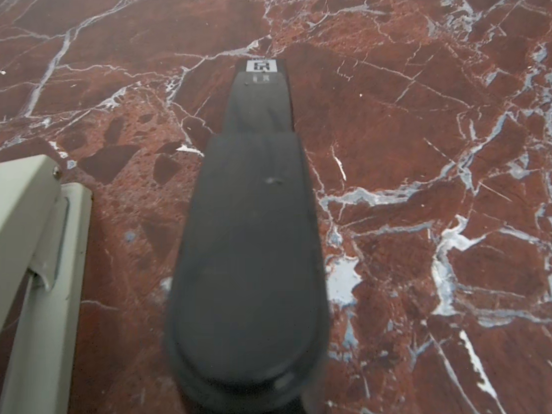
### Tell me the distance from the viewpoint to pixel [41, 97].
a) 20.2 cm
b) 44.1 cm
a

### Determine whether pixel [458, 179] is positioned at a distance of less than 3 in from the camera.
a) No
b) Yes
a

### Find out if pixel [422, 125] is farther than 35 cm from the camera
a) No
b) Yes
a

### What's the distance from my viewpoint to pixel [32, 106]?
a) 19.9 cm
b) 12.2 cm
a

